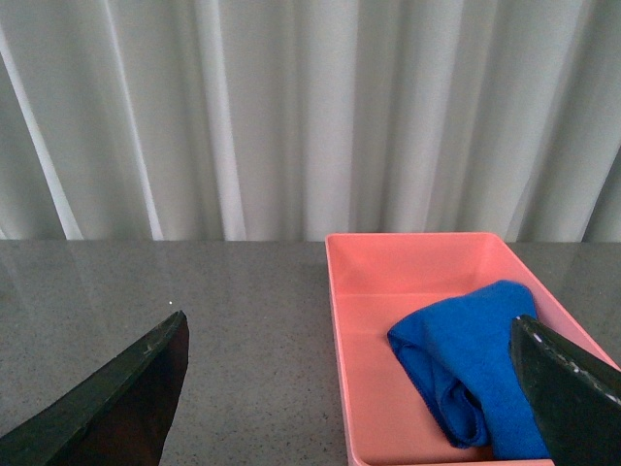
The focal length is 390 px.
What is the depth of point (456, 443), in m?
0.367
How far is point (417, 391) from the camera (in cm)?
42.7
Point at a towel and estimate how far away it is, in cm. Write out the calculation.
Position in the image: (449, 345)
Endpoints: (459, 297), (473, 445)
Size in pixels = √((473 - 459)² + (445 - 297)²) = 149 px
Actual size ≈ 15.7 cm
Distance = focal length · actual size / size in pixels = 390 · 15.7 / 149 = 41.1 cm
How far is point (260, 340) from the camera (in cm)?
49.9
